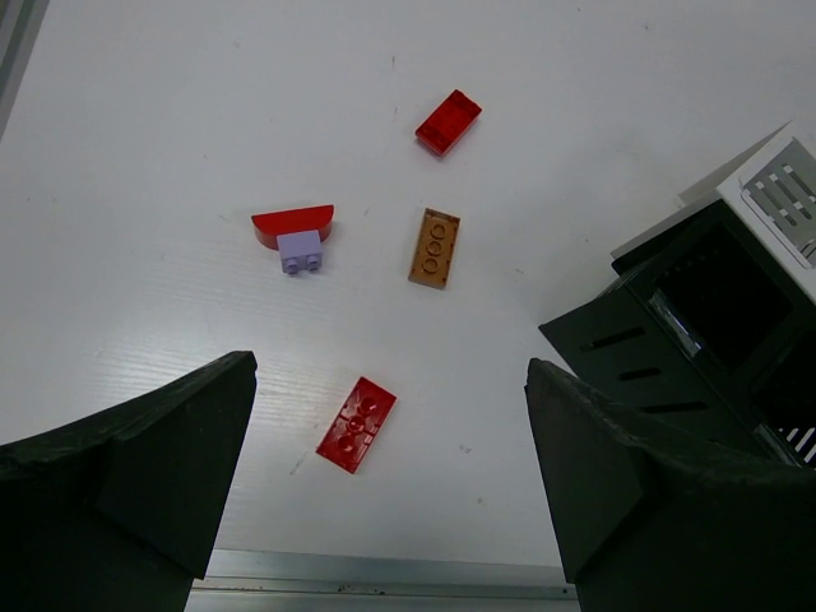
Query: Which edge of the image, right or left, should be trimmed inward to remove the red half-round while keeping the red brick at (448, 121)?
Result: Left
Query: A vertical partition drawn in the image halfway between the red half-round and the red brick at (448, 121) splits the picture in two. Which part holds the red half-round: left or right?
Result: Left
